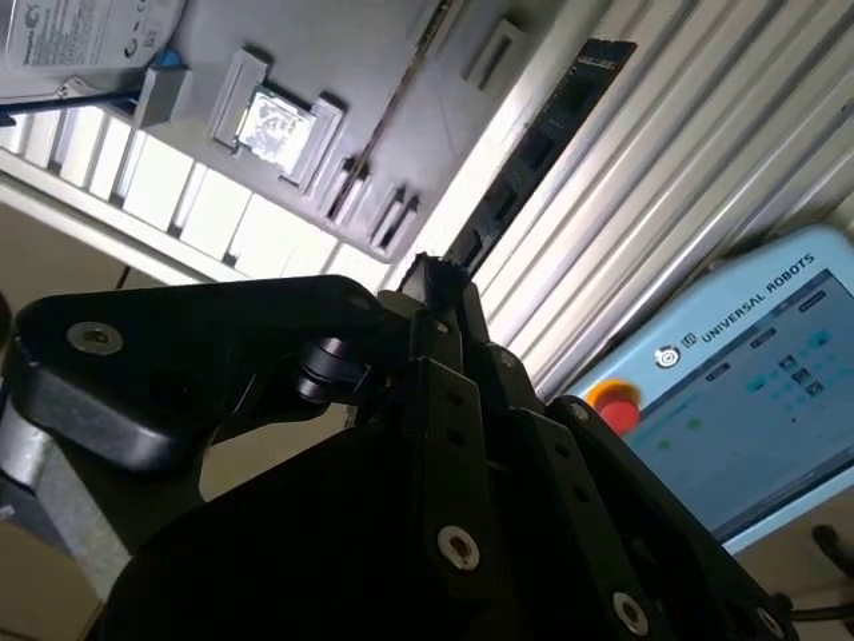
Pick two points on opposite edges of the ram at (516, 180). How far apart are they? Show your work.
True size ≈ 7.2 cm
Endpoints: (459, 264), (612, 42)
Size in the image = √((612 - 459)² + (264 - 42)²) = 270 px
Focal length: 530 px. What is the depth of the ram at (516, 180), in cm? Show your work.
Distance = focal length · true size / size in the image = 530 · 7.2 / 270 = 14.1 cm
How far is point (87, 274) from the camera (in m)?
0.369
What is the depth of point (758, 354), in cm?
35.7
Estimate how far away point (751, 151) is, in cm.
32.2
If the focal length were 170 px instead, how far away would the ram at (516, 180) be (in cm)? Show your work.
Distance = focal length · true size / size in the image = 170 · 7.2 / 270 = 4.5 cm
